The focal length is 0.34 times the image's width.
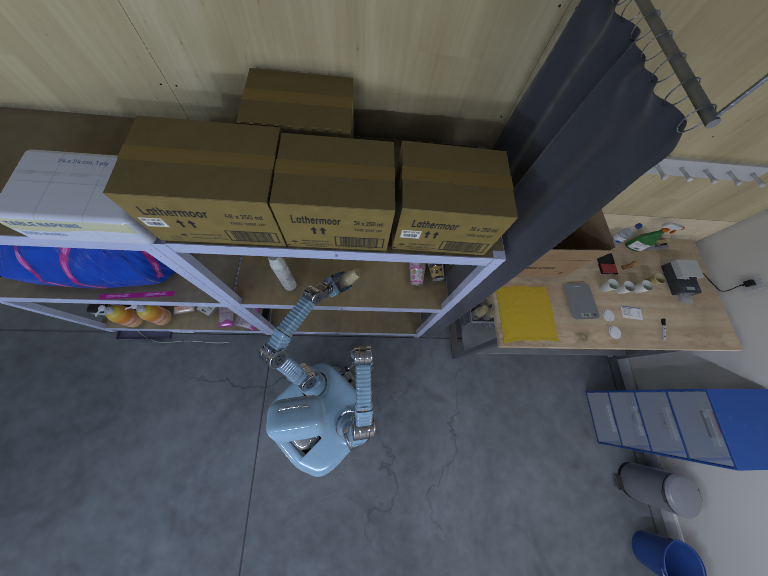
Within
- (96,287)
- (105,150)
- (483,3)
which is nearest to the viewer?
(483,3)

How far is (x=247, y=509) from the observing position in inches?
73.52

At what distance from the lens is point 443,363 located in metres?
2.337

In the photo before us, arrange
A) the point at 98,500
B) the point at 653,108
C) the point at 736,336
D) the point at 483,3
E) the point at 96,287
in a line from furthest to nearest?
1. the point at 98,500
2. the point at 736,336
3. the point at 96,287
4. the point at 483,3
5. the point at 653,108

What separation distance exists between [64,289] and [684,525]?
412.9cm

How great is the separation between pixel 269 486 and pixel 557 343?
2.067 meters

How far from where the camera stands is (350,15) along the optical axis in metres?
0.792

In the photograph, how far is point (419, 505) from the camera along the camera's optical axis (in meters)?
1.970

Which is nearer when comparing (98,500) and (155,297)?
(155,297)

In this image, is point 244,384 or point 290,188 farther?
point 244,384

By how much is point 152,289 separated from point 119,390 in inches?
44.82

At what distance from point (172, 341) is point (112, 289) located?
85.1 centimetres

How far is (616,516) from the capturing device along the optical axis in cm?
206.6

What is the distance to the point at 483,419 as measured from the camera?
2.213 m

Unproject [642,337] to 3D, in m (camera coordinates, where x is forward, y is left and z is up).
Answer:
(1.627, -1.493, -0.286)

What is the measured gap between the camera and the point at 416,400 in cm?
221.4

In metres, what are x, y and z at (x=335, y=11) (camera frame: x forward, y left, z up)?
(0.784, 0.135, 0.769)

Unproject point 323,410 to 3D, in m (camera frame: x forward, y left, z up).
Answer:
(0.989, 0.212, -0.430)

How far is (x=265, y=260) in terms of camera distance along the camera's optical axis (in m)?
1.619

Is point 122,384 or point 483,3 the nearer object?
point 483,3

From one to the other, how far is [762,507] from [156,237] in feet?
10.752

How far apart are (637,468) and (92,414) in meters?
3.932

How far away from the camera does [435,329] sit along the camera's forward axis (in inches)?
80.40
